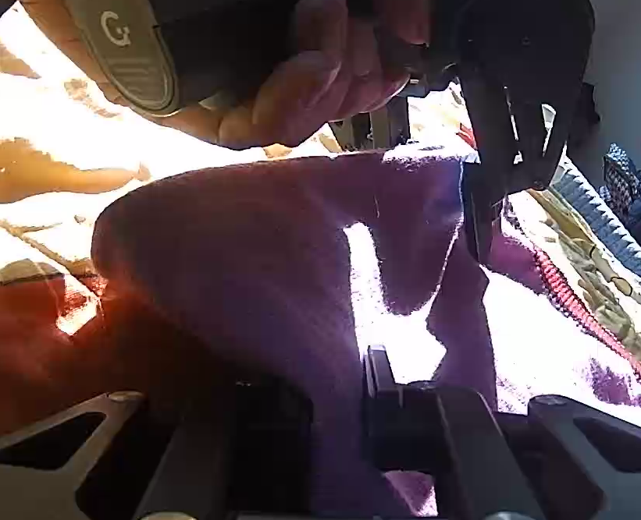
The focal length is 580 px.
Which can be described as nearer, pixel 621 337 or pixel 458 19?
pixel 458 19

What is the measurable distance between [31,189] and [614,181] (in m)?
1.546

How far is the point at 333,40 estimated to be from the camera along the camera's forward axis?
0.131m

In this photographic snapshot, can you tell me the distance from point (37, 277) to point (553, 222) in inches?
19.12

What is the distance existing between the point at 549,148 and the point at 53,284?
0.600ft

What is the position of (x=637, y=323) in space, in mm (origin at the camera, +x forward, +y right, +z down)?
(486, 296, 63)

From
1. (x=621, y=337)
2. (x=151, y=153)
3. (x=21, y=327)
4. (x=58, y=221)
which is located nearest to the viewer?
(x=21, y=327)

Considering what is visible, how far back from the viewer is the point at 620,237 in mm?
692

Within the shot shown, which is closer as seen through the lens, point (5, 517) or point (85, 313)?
point (5, 517)

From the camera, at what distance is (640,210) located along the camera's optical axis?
52.03 inches

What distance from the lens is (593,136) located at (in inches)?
93.91

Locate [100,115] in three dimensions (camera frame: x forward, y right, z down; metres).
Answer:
(0.199, -0.082, -0.052)

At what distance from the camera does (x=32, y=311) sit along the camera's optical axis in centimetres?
13.0

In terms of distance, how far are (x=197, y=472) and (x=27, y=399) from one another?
0.065m

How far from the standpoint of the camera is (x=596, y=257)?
534 millimetres

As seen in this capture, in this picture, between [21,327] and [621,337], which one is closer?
[21,327]

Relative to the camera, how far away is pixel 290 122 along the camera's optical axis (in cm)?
13.6

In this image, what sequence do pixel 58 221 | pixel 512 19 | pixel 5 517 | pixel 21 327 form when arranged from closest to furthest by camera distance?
pixel 5 517 → pixel 21 327 → pixel 58 221 → pixel 512 19

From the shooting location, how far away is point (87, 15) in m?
0.111

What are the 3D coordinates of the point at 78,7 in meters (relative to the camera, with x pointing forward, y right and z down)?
(0.111, -0.053, -0.054)

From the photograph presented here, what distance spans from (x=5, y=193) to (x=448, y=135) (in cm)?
40.6

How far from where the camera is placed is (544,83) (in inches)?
7.58

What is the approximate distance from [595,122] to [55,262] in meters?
2.659
